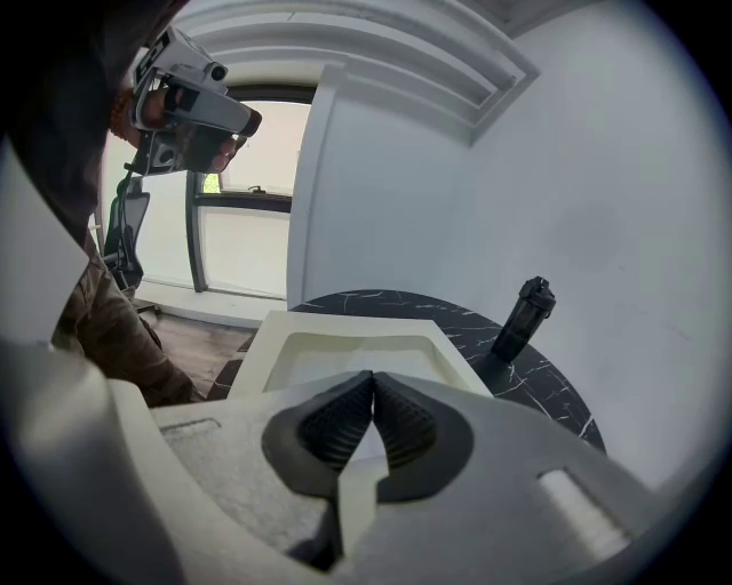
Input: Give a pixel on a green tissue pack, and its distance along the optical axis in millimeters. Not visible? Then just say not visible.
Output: not visible
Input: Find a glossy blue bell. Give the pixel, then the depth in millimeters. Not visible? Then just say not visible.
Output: not visible
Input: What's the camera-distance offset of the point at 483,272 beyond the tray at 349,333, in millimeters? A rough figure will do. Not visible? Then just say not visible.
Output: approximately 586 mm
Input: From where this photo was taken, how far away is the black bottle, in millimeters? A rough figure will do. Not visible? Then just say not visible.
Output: approximately 320 mm
